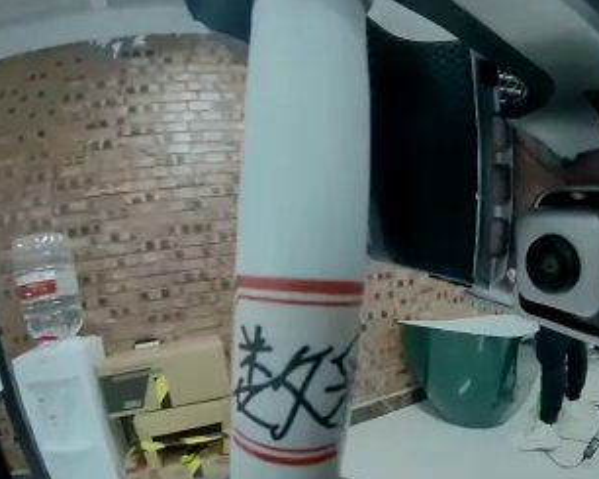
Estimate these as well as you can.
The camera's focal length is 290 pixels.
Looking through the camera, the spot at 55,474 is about 69 centimeters away.
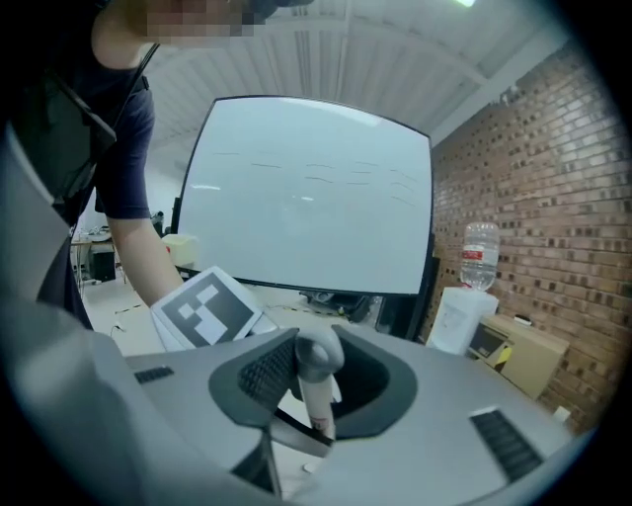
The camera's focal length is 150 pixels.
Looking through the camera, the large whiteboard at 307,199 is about 57 centimeters away.
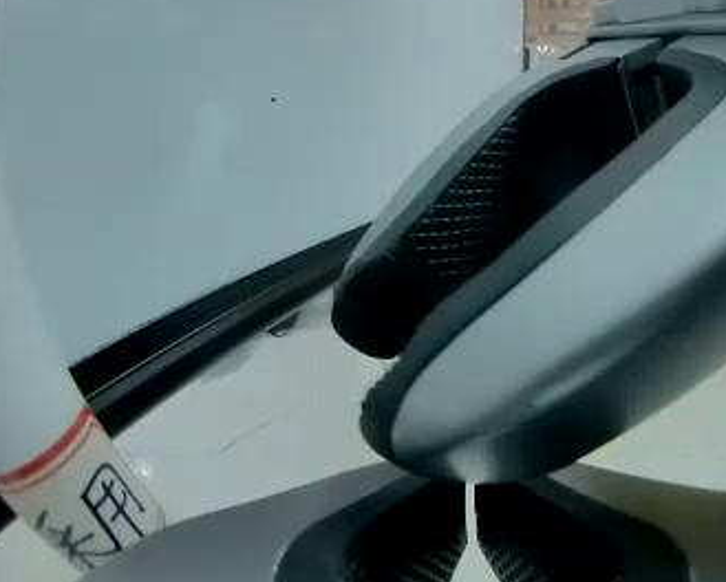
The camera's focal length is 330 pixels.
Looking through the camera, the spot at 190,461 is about 110 centimeters away.
